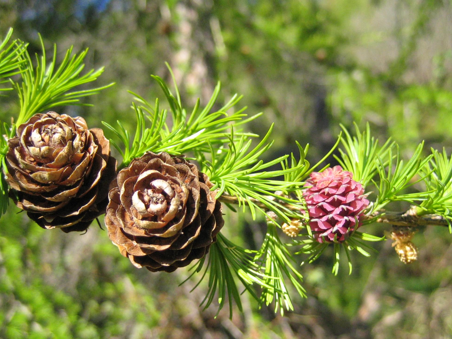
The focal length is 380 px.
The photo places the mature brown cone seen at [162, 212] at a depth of 7.5 centimeters.
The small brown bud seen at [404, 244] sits 8.8 centimeters from the camera.
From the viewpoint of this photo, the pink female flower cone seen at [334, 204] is 7.8 centimeters away.
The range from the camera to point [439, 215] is 8.6 centimeters.
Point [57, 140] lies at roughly 7.7 centimeters from the camera.
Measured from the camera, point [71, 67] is 9.4 centimeters away.
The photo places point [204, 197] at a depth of 7.9 centimeters.
